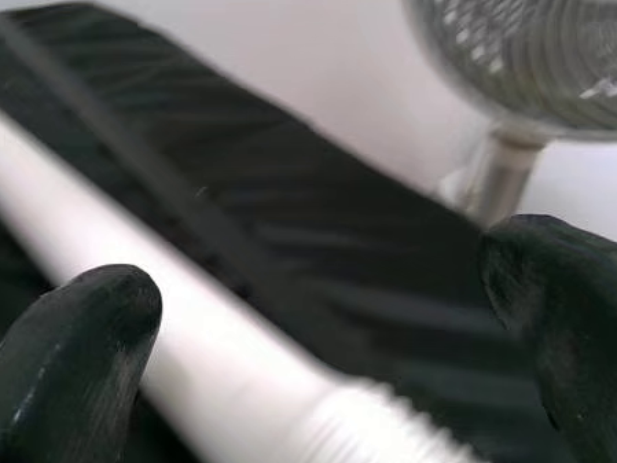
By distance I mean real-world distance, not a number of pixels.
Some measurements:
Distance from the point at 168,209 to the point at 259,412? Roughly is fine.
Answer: 12 cm.
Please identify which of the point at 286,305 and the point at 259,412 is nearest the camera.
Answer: The point at 259,412.
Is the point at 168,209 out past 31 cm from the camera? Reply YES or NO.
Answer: NO.
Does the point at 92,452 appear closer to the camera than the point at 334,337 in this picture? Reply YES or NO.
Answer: YES.
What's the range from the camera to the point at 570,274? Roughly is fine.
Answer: 8 cm.
